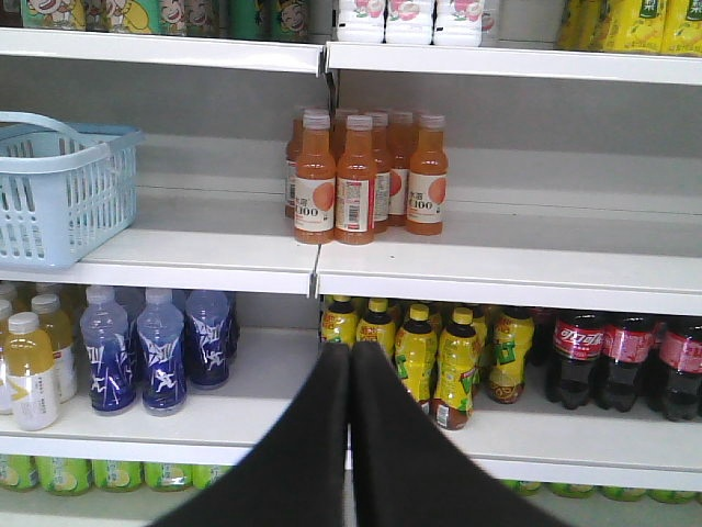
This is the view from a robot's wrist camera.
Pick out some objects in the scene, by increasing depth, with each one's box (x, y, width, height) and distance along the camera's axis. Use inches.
- light blue plastic basket: [0, 112, 144, 157]; 26.9 in
- white container: [433, 0, 52, 47]; 27.9 in
- yellow package: [602, 0, 64, 54]; 27.9 in
- white container: [385, 0, 49, 45]; 28.0 in
- white container: [337, 0, 49, 43]; 28.1 in
- orange sauce bottle: [294, 110, 42, 134]; 32.2 in
- orange sauce bottle: [335, 115, 42, 130]; 32.3 in
- orange sauce bottle: [366, 111, 26, 123]; 34.1 in
- yellow bottle: [32, 294, 45, 109]; 34.2 in
- orange sauce bottle: [406, 114, 43, 121]; 34.8 in
- cola bottle: [593, 313, 63, 99]; 36.0 in
- orange sauce bottle: [388, 111, 27, 115]; 36.0 in
- cola bottle: [546, 310, 59, 100]; 36.2 in
- cola bottle: [648, 316, 54, 106]; 36.4 in
- green can: [36, 457, 56, 39]; 40.9 in
- green can: [92, 460, 51, 32]; 41.8 in
- green can: [144, 462, 49, 30]; 42.1 in

